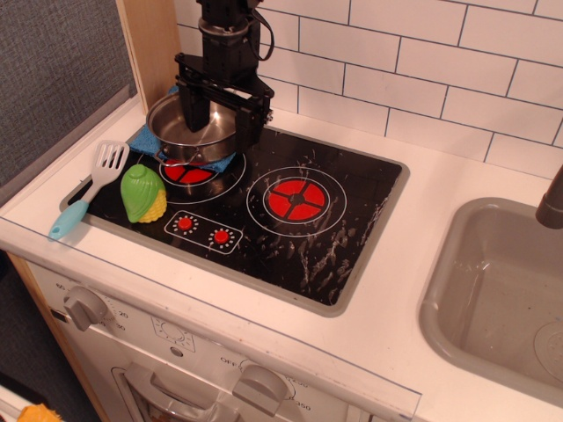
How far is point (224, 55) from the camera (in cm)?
43.0
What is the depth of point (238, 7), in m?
0.410
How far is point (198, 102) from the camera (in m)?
0.493
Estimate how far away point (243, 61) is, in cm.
45.0
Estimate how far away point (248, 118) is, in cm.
45.0
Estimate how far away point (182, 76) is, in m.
0.475
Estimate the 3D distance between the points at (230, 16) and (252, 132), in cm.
10.9
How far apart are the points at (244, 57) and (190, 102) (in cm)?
6.7
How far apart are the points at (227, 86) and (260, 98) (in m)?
0.030
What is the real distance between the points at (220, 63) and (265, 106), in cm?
5.0
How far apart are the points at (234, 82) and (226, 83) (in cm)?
0.7
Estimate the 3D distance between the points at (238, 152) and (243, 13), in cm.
12.1
